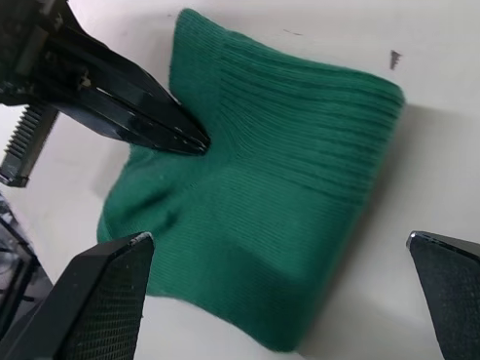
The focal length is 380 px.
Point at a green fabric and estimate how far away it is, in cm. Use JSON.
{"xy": [250, 220], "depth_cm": 12.8}
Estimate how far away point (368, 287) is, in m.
0.113
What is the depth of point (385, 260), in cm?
11.2
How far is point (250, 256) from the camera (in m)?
0.126
